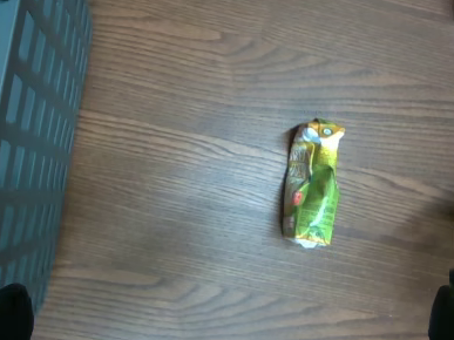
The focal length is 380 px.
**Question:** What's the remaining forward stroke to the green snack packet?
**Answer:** ~10.8 inches

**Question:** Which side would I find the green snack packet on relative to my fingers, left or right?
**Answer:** right

